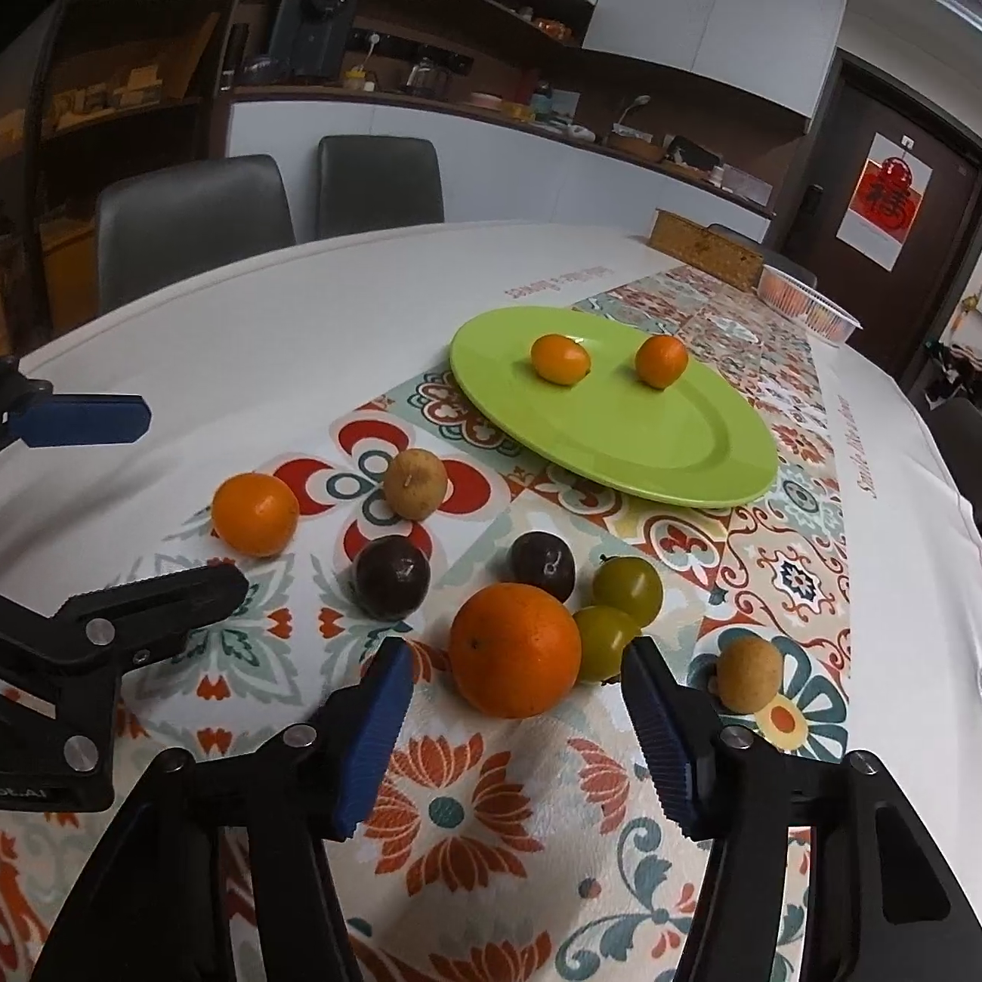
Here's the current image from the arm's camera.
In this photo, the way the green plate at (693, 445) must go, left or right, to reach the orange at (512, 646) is left.
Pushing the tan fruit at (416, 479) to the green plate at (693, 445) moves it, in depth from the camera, farther
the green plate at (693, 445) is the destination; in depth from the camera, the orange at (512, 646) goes farther
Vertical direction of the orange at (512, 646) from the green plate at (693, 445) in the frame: down
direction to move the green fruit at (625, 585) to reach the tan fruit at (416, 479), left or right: left
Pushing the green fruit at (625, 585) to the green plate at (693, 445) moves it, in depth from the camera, farther
